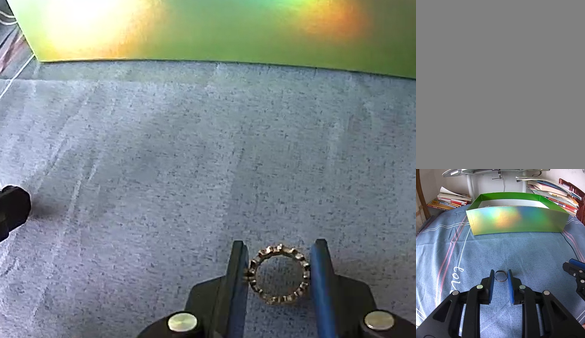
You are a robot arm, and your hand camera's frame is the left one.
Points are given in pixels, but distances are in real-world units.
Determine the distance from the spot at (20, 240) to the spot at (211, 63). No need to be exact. 144mm.
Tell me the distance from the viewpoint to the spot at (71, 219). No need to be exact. 165mm.
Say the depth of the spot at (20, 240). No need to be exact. 164mm.
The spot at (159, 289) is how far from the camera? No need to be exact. 136mm.
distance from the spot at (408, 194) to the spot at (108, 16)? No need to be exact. 186mm.
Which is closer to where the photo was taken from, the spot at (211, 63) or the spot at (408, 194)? The spot at (408, 194).
